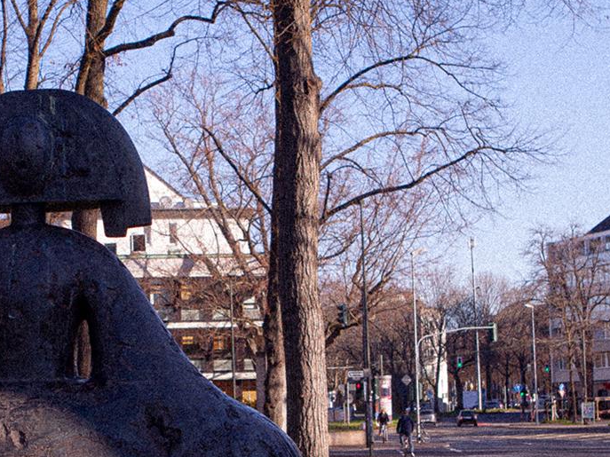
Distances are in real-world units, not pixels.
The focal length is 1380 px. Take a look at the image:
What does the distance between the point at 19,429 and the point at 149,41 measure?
11.9m

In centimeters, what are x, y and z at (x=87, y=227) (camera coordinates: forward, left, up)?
(1401, 221, 1)

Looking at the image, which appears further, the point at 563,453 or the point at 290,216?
the point at 563,453

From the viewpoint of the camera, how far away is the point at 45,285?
4511 mm

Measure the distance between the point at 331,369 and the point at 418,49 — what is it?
5262 cm

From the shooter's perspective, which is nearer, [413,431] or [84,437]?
[84,437]

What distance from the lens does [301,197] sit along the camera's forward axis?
1368 cm

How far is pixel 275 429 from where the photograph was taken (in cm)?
456

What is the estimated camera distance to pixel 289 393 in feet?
44.6

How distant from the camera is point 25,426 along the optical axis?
424 cm

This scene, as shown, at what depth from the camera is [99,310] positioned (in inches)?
178

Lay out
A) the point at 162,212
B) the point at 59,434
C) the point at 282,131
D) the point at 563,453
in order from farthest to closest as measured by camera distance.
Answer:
1. the point at 162,212
2. the point at 563,453
3. the point at 282,131
4. the point at 59,434

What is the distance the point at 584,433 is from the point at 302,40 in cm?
4458

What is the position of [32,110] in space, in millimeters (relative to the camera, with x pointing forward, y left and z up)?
(4658, 921, 399)

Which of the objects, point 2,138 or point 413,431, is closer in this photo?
point 2,138

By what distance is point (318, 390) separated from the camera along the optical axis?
1348cm

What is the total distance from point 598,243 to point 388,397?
2565cm

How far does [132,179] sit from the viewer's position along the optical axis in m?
4.73

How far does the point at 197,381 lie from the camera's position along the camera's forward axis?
452cm

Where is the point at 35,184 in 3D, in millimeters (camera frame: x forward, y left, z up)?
(4614, 901, 149)

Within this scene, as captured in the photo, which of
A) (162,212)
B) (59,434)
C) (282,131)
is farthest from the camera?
(162,212)

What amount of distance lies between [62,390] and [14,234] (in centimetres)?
58

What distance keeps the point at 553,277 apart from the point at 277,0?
53.0 m
